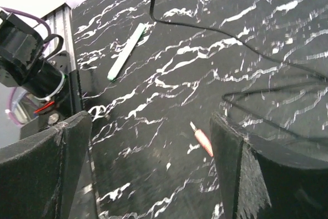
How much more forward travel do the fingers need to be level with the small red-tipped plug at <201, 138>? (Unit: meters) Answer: 0.050m
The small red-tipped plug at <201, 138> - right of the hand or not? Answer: yes
